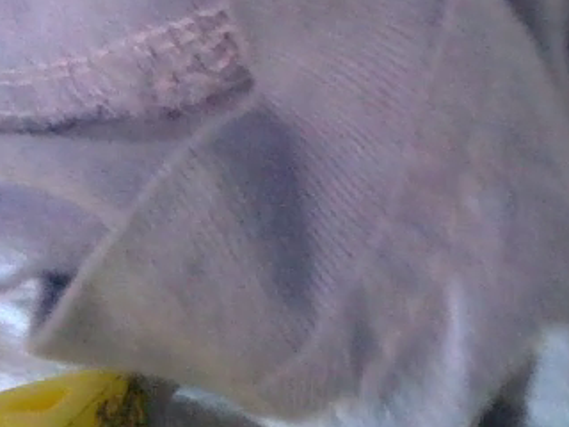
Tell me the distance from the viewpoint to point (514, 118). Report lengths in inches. Its depth is about 2.4 inches.
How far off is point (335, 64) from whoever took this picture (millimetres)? Roughly 66 millimetres.
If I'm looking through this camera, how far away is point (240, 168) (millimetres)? The camera is 68 millimetres from point (240, 168).
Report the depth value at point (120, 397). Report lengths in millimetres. Depth: 93 millimetres.
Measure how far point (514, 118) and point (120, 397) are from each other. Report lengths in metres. Looks like 0.061 metres.
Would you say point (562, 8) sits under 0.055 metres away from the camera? No.
